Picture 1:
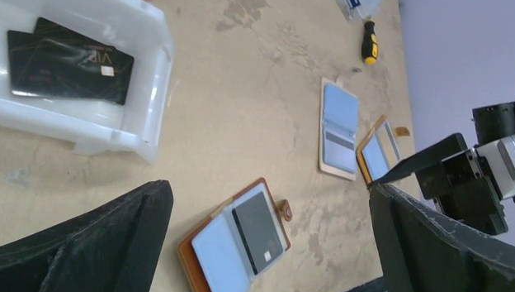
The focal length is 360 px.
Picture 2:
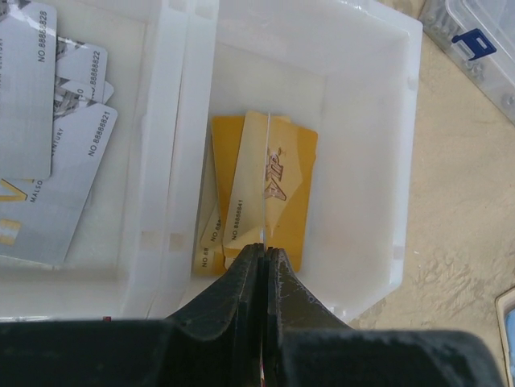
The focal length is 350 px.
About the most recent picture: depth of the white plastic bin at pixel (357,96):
0.205 m
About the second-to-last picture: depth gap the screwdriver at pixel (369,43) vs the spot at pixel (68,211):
0.370 m
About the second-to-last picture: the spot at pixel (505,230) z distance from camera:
0.347 m
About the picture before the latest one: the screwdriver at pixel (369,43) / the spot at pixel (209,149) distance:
0.437 m
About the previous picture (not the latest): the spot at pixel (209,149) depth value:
0.418 m
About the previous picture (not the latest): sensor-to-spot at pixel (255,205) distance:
0.439 m
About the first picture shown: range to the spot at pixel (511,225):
0.708 m
